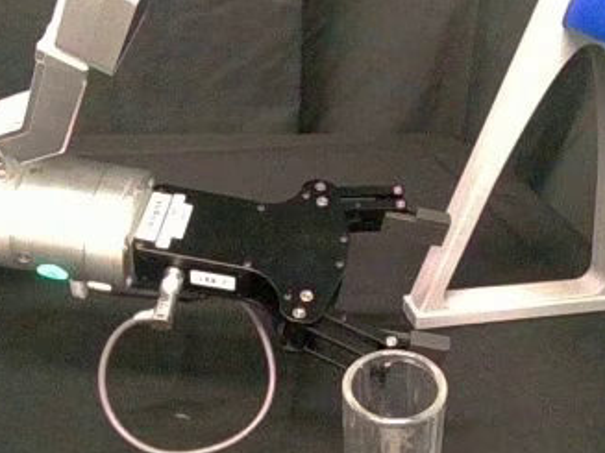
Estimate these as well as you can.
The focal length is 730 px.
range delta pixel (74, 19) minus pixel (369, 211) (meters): -0.13
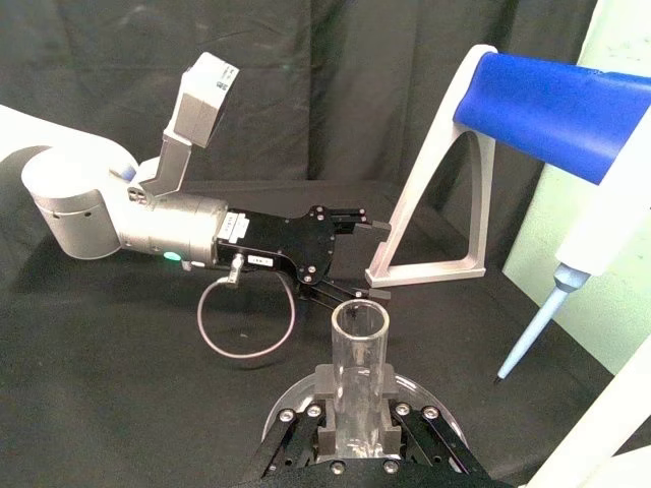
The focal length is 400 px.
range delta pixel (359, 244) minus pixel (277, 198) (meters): -0.13
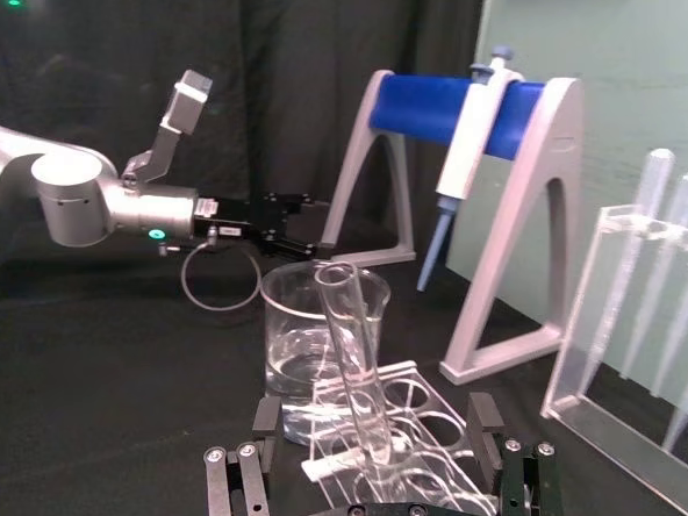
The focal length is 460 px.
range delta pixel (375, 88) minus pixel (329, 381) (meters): 0.27
